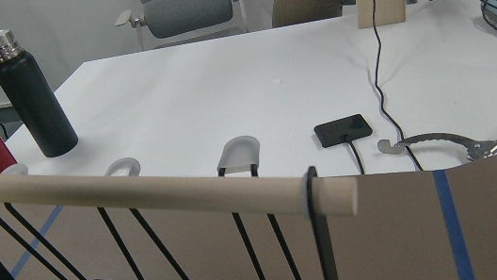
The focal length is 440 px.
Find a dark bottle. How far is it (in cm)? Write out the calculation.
Position in the image: (15, 69)
Opposite edges: (12, 103), (46, 82)
Size in pixels = sqrt((46 - 12)^2 + (103 - 82)^2) = 40 px
Actual size: about 6.8 cm
Distance = focal length * actual size / size in pixels = 440 * 6.8 / 40 = 74.8 cm
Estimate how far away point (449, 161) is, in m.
0.554
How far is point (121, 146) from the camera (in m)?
0.792
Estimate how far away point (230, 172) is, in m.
0.212
